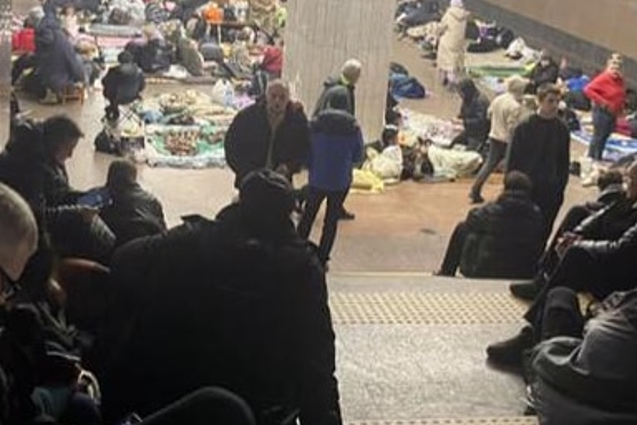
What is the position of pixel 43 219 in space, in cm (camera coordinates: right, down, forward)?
(-113, 3, 527)

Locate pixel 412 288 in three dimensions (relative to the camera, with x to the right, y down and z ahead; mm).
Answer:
(581, 469, 7977)

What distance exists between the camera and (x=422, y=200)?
1250cm

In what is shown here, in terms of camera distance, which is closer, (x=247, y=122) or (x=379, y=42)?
(x=247, y=122)

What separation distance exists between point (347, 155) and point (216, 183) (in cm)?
313

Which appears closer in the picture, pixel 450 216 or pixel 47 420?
pixel 47 420

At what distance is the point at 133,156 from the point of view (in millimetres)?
13372

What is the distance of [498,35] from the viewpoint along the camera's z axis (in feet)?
80.3

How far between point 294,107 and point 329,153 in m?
0.55

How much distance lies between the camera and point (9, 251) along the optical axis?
272cm

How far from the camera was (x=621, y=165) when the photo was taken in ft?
40.7

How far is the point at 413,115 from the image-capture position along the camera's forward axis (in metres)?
16.6

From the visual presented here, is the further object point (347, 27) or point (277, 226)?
point (347, 27)

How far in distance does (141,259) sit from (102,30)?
18.5m

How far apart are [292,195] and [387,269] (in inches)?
244

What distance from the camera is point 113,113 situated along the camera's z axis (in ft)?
47.9

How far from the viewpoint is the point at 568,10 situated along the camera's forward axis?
2345 cm

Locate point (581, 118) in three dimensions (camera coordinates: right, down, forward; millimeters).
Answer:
(3450, -1227, 17042)

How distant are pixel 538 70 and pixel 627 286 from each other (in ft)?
38.1

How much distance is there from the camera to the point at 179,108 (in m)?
15.1

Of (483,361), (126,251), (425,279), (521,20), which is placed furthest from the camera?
(521,20)

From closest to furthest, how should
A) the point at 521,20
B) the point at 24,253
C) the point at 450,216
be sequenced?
1. the point at 24,253
2. the point at 450,216
3. the point at 521,20

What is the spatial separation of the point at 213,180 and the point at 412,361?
6.36 meters
